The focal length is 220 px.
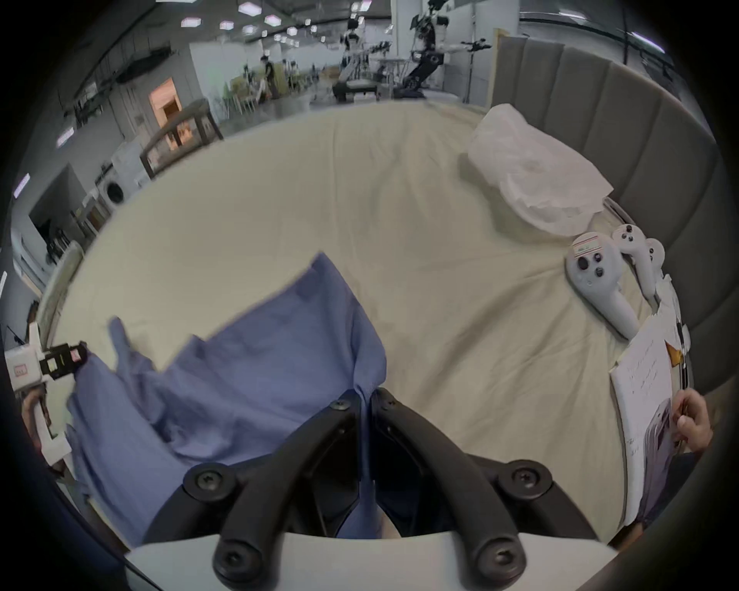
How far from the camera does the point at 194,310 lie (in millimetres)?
174

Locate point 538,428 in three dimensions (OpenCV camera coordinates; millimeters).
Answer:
(120, 95, 106)

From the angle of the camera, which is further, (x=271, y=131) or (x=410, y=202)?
(x=271, y=131)

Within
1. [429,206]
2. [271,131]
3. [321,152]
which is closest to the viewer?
[429,206]

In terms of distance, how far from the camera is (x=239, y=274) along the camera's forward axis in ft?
0.626

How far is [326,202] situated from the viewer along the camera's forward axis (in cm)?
23.5

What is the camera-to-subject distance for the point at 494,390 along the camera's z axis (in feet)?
0.415

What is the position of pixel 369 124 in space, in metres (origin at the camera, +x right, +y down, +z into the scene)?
(-0.001, -0.380, 0.390)

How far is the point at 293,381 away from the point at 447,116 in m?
0.660

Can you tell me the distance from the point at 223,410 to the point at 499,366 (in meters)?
0.197

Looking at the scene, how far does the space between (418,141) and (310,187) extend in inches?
8.76

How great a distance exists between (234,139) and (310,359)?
782 millimetres

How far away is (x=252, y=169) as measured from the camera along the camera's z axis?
31.9 cm

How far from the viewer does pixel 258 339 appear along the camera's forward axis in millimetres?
149

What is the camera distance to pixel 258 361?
139 millimetres

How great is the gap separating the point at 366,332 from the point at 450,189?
0.208 m

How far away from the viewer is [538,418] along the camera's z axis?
0.110 m

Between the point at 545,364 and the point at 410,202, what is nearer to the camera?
the point at 545,364

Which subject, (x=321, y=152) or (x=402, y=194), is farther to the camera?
(x=321, y=152)

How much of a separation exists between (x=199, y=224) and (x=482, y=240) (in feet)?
1.217

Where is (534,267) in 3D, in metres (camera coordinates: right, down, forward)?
(0.160, -0.028, 0.174)

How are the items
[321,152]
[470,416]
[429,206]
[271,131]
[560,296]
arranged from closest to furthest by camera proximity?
[470,416], [560,296], [429,206], [321,152], [271,131]

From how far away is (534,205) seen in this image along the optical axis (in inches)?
7.21
